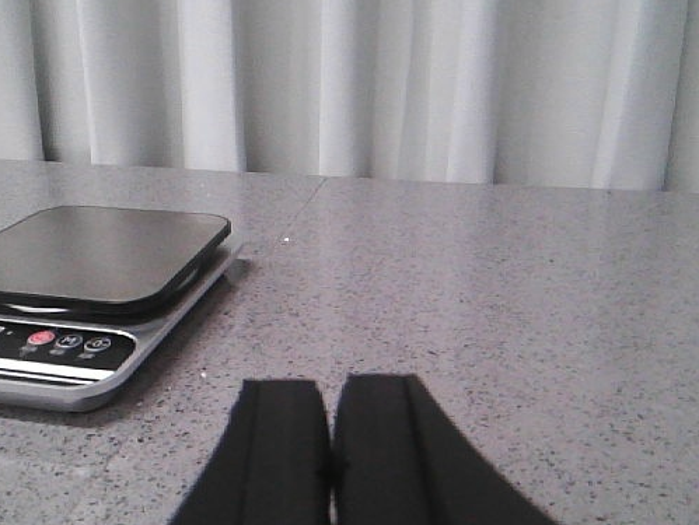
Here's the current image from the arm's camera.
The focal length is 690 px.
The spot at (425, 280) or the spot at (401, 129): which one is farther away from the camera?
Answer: spot at (401, 129)
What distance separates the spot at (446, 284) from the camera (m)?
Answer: 0.465
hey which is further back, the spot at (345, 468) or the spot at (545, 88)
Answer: spot at (545, 88)
